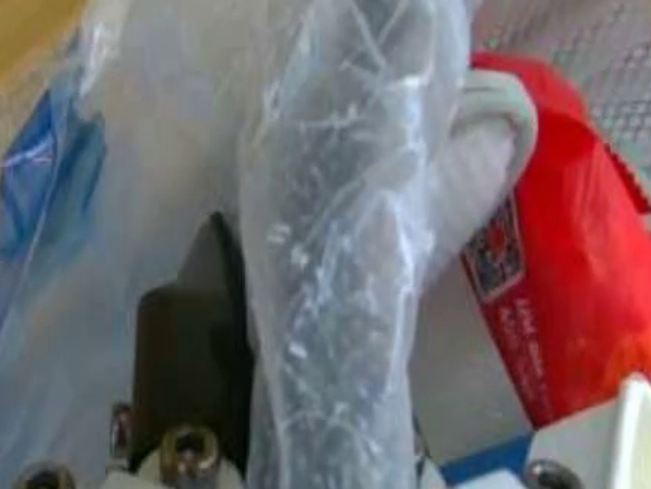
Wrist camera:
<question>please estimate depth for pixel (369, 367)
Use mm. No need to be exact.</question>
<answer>The image puts pixel (369, 367) at a depth of 89 millimeters.</answer>
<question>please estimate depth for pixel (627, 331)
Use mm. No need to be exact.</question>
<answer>The image puts pixel (627, 331) at a depth of 172 millimeters.</answer>
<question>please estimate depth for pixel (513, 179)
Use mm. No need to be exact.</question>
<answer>The image puts pixel (513, 179) at a depth of 174 millimeters.</answer>
